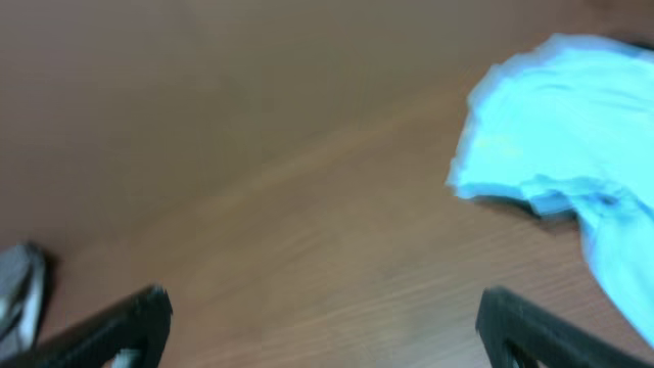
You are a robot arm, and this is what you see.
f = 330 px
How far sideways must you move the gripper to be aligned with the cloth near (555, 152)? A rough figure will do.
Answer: For the cloth near (555, 152): 11 in to the right.
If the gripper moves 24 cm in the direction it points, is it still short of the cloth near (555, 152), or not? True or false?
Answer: true
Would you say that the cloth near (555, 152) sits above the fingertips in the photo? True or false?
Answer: True.
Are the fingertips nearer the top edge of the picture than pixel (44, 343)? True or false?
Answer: True.
